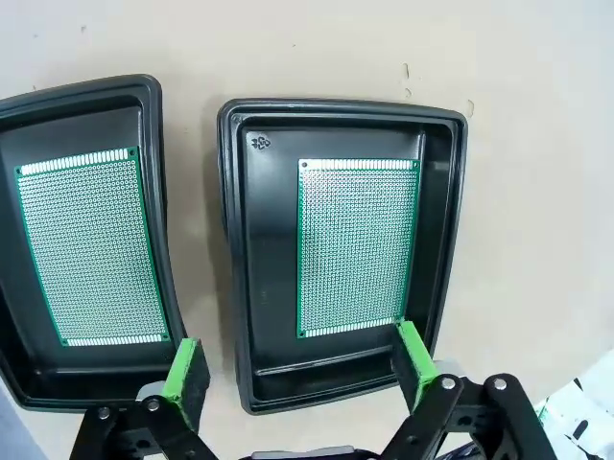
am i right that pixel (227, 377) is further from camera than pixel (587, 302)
nope
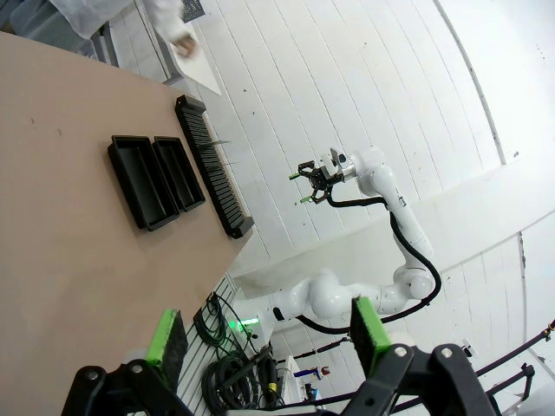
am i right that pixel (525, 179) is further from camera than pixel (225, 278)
yep
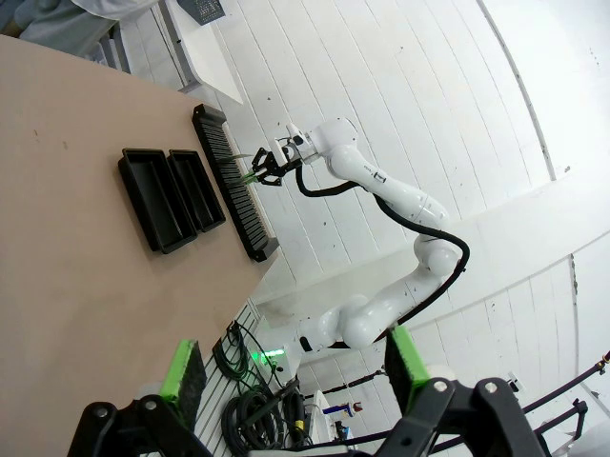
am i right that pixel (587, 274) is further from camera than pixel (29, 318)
yep
